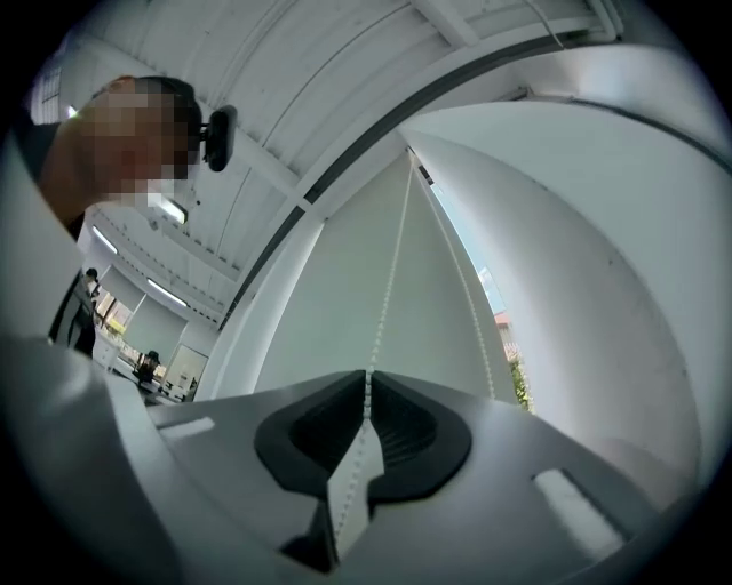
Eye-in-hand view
The distance from the surface at (221, 346) to the surface at (254, 151) is 2.021 m.
Measured from the camera, the surface at (254, 381) is 0.529 m away.
Seen from the camera, the surface at (312, 134) lies at a depth of 1.011 m.
Between the surface at (334, 192) and the surface at (221, 346), the more distant from the lens is the surface at (221, 346).
Measured in 3D, the distance from the surface at (448, 395) to the surface at (312, 134) is 1.612 m.
